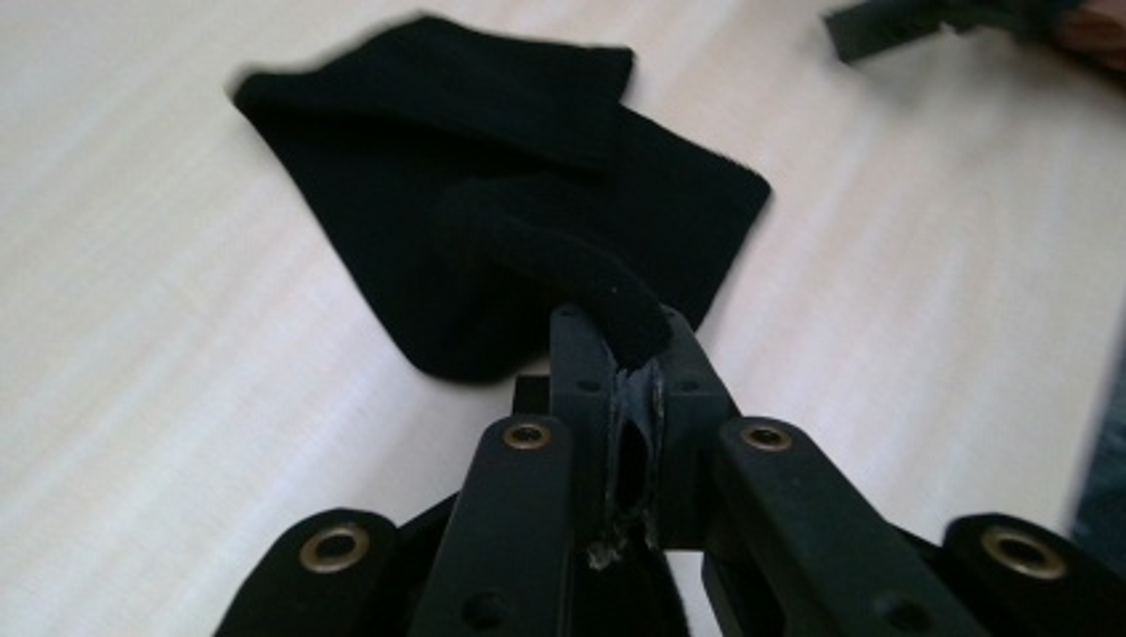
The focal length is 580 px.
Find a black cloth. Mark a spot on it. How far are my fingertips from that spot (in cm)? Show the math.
Where the fingertips would meet: pixel (612, 357), depth ≈ 11.4 cm
Black cloth: pixel (389, 120), depth ≈ 21.7 cm
Ahead = object depth − fingertip depth = 21.7 − 11.4 = 10.3 cm
Right of the fingertips ≈ -7.5 cm
Down from the fingertips ≈ -8.2 cm
Distance = √(ahead² + right² + down²) = √(10.3² + (-7.5)² + (-8.2)²) = 15.2 cm
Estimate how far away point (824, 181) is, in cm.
22.8
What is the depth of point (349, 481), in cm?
17.4
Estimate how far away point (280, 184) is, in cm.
21.3
